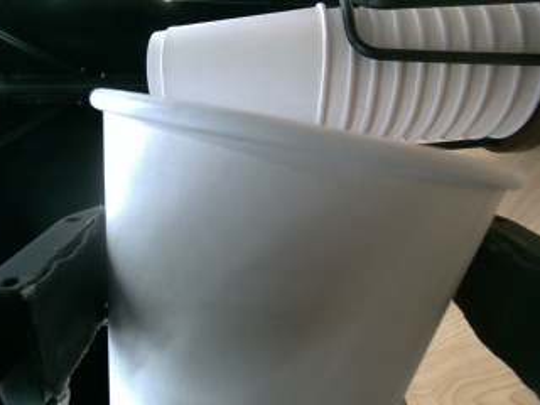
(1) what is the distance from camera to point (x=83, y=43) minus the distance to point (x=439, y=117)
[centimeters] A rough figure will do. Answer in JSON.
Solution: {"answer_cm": 115}
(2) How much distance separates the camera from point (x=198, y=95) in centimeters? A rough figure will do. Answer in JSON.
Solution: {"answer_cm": 23}
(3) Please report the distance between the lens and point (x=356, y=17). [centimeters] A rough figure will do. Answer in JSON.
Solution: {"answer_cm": 21}
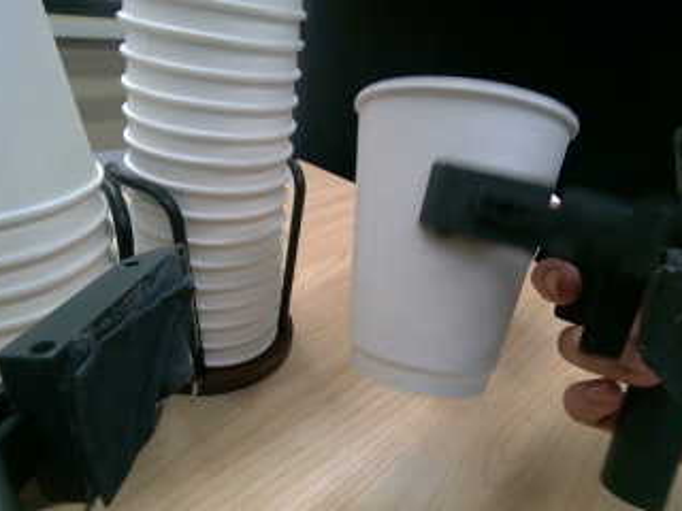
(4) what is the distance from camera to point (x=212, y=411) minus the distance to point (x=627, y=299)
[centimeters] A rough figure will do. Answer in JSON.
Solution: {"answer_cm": 14}
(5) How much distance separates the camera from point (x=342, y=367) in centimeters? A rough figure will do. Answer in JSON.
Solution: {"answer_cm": 32}
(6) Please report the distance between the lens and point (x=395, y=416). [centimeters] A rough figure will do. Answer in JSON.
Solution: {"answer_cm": 28}
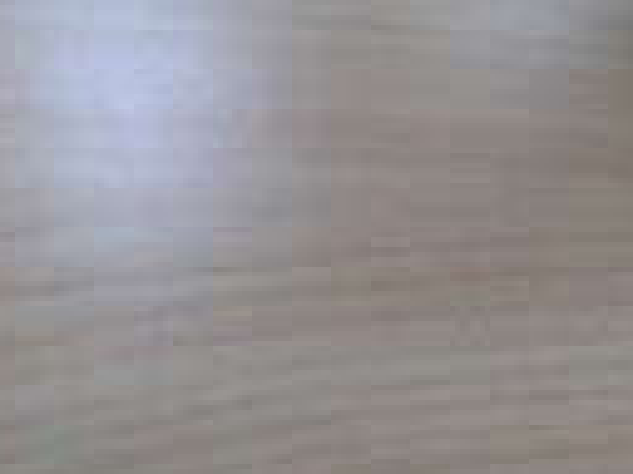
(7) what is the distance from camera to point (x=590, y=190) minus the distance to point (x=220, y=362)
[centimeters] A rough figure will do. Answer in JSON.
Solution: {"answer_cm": 7}
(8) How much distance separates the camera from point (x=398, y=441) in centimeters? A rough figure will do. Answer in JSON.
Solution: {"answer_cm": 16}
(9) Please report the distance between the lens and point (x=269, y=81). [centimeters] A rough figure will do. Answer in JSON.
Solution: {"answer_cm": 23}
